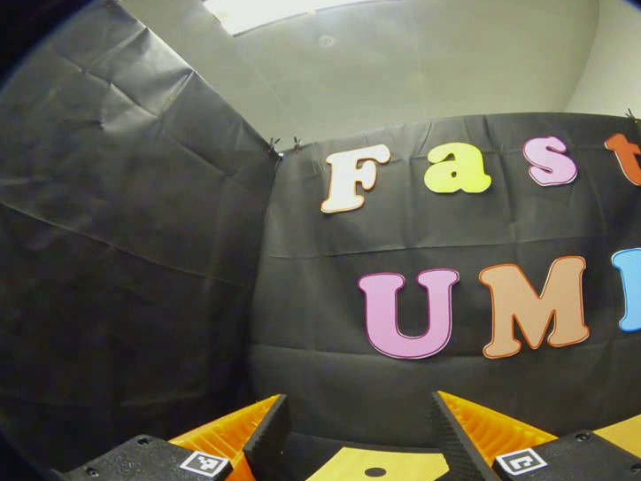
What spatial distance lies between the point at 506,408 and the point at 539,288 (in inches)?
15.83

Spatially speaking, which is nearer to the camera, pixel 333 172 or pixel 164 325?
pixel 164 325

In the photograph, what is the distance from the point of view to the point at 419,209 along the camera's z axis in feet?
2.907

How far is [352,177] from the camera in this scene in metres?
1.092

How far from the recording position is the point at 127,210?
0.545 meters

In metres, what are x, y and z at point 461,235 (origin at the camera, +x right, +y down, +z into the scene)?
(0.426, -0.024, 0.774)

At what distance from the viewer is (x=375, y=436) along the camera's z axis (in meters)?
0.628

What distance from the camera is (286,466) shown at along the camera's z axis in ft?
2.246

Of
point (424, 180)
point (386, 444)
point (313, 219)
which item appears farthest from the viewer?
point (313, 219)

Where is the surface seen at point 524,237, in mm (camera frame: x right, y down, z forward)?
(598, -21, 670)

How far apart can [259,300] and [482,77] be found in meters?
2.589

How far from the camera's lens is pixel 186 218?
0.742 metres

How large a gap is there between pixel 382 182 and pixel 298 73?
1.885 m

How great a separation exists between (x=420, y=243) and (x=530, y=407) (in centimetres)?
67.1

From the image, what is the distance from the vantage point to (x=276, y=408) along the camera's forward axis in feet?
0.424

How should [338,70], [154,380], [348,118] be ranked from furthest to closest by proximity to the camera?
1. [348,118]
2. [338,70]
3. [154,380]

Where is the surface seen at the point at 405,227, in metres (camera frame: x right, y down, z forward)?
(0.274, -0.052, 0.883)

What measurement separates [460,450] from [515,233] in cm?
82.1

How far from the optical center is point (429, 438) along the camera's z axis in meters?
0.560

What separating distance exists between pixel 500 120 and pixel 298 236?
3.267 ft

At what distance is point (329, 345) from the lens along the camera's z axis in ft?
2.720

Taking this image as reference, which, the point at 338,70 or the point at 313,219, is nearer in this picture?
the point at 313,219
